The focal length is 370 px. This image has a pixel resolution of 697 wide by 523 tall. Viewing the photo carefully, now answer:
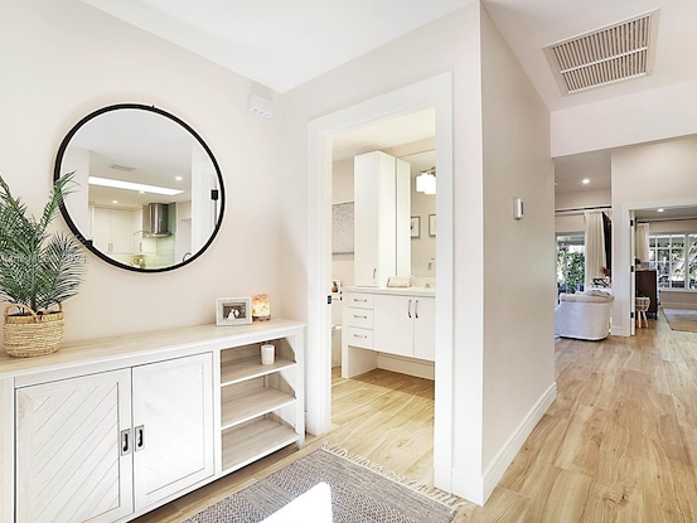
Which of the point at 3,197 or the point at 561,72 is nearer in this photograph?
the point at 3,197

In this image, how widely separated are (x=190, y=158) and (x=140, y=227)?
0.52 meters

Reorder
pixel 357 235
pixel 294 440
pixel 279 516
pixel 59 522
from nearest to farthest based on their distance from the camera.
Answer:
pixel 59 522 → pixel 279 516 → pixel 294 440 → pixel 357 235

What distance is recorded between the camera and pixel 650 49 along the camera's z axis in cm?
232

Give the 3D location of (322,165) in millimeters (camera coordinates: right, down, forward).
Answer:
(-188, -661, 2511)

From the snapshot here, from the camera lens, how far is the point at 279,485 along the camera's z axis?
1915 millimetres

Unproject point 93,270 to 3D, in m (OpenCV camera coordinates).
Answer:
(-1.29, 0.04, 1.77)

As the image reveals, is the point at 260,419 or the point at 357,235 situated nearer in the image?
the point at 260,419

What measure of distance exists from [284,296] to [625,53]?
8.88 ft

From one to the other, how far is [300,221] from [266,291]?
0.57 m

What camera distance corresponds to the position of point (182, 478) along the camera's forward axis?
1.72 meters

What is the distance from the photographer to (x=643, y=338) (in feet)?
19.8

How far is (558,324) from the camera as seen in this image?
609 cm

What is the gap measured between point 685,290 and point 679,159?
20.2 ft

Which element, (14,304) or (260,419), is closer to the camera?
(14,304)

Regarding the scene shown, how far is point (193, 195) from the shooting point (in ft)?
7.26

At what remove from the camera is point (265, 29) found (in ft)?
6.61

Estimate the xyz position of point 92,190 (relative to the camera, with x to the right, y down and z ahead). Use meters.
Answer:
(-1.31, -0.36, 1.79)

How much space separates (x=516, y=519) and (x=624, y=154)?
647cm

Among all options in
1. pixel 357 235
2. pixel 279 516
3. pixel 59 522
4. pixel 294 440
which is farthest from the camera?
pixel 357 235

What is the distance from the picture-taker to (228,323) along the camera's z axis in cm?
221

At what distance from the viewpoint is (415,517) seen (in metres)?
1.72

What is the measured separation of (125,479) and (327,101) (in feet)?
7.81
